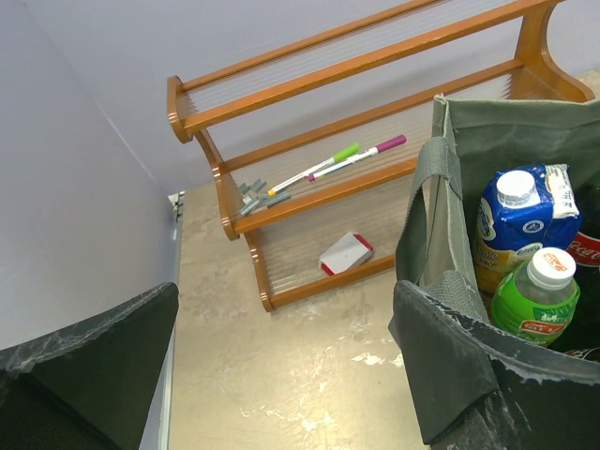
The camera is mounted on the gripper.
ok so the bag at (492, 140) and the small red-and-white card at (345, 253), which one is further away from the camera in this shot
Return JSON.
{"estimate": "small red-and-white card"}

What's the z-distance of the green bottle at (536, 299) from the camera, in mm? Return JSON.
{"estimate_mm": 296}

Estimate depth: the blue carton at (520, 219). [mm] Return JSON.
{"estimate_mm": 304}

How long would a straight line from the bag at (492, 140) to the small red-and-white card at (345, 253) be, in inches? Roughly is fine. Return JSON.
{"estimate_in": 12}

